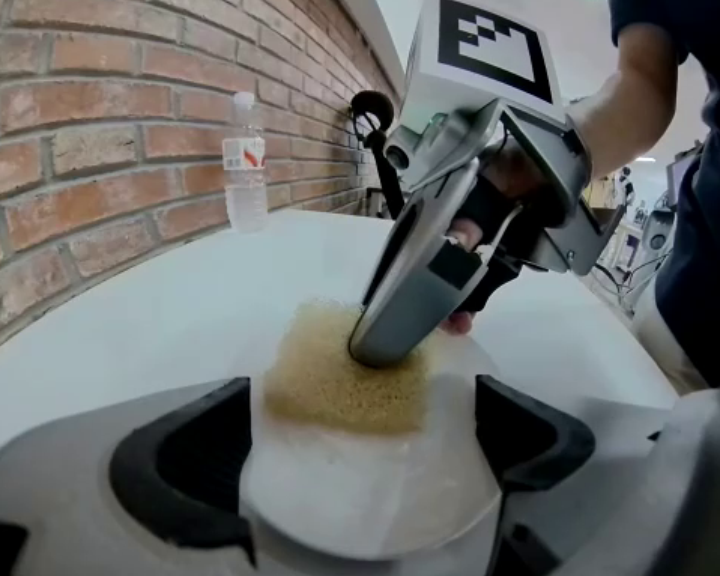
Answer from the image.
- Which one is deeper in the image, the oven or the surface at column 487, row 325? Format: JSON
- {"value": null}
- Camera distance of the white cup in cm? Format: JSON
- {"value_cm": null}
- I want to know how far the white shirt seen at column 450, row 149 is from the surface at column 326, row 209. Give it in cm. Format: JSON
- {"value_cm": null}
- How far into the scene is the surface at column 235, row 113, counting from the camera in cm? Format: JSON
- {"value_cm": 27.6}
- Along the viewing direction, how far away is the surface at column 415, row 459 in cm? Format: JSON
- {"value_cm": 9.1}
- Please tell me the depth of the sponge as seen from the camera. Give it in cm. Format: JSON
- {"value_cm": 13.1}
